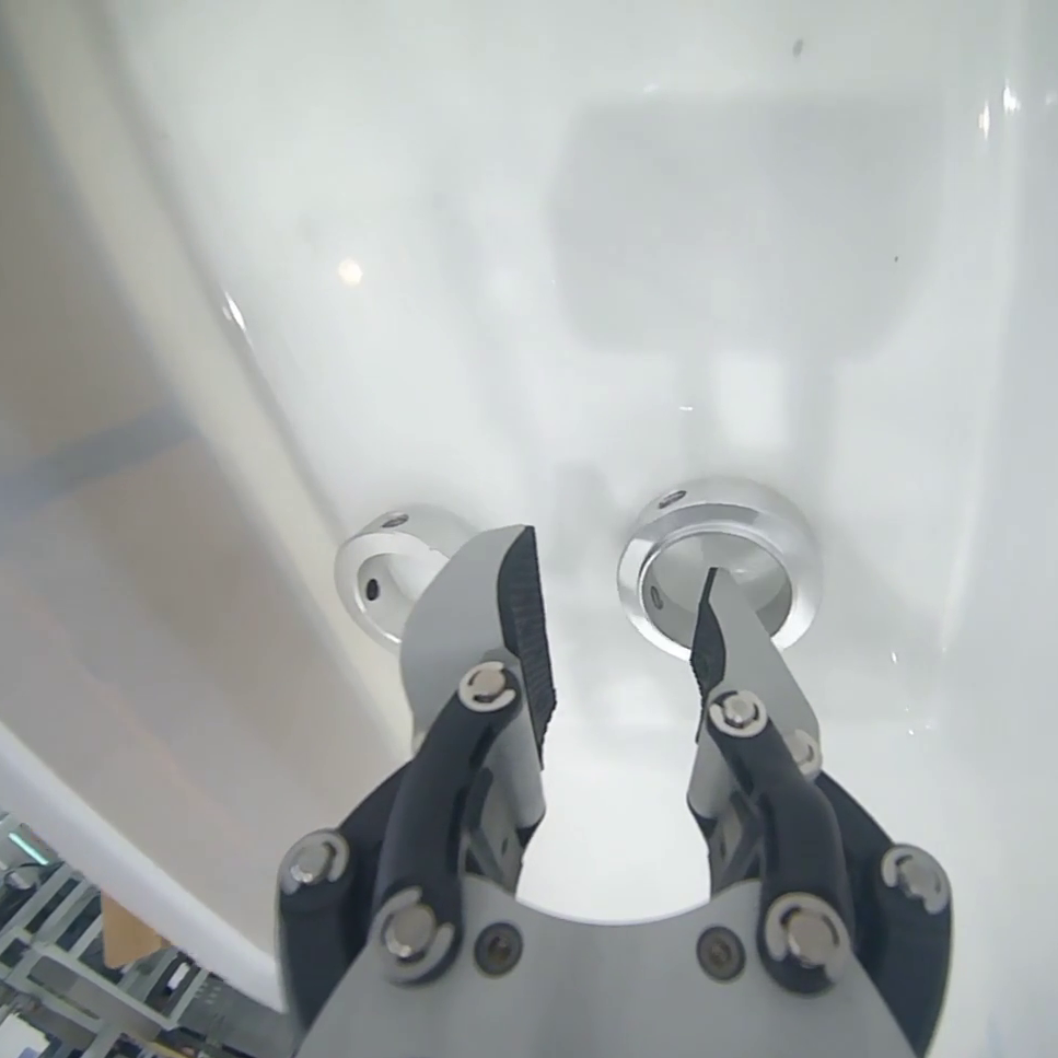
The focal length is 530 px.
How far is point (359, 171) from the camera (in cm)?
10.8
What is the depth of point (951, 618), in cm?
13.2
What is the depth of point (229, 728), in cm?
15.1
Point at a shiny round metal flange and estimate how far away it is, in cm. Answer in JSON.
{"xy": [740, 527], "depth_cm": 11.9}
